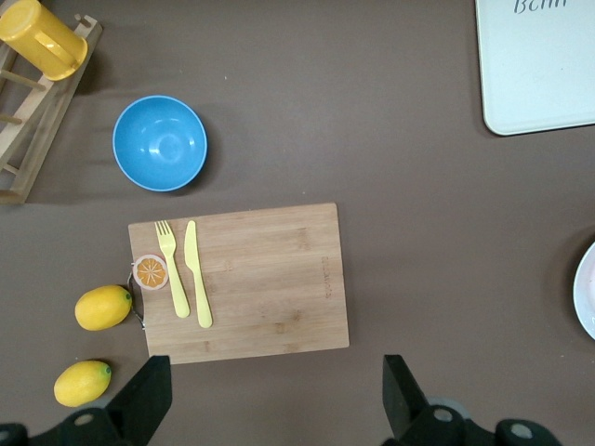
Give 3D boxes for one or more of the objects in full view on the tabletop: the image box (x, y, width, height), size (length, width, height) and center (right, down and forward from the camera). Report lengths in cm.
yellow lemon: [75, 285, 57, 46], [7.2, 6.1, 6.2], [-29.4, 12.6, 56.1] cm
blue bowl: [112, 96, 95, 95], [13.2, 12.7, 4.8], [-20.1, -11.7, 54.6] cm

